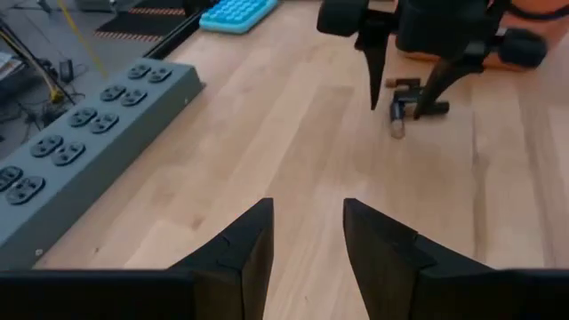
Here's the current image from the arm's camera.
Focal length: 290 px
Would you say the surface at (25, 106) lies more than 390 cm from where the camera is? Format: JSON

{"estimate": false}

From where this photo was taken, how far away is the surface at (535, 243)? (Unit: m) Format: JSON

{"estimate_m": 0.225}

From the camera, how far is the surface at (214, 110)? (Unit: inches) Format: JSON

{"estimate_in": 15.6}

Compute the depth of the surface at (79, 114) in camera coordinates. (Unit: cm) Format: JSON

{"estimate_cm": 35.6}

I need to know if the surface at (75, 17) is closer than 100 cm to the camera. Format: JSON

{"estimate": false}

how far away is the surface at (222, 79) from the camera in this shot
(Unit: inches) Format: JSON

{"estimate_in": 17.5}

